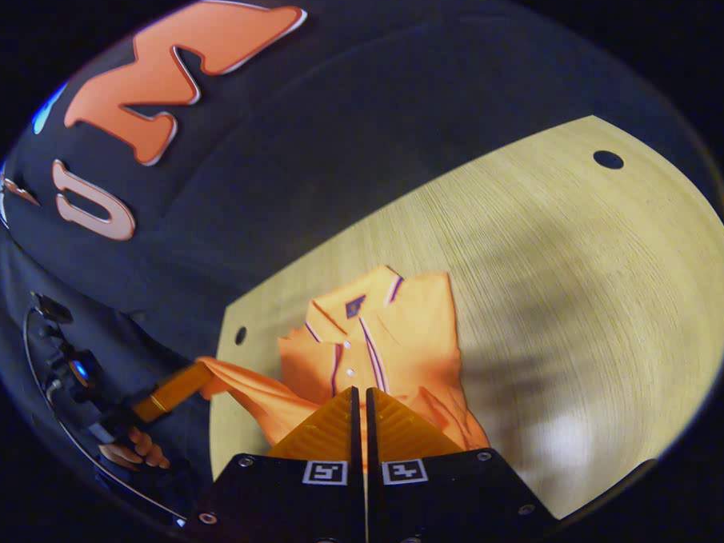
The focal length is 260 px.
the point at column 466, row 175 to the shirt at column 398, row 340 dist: 31 centimeters
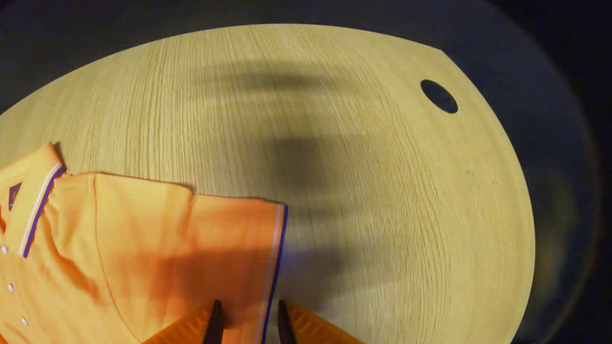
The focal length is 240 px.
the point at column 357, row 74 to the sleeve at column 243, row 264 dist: 20 centimeters
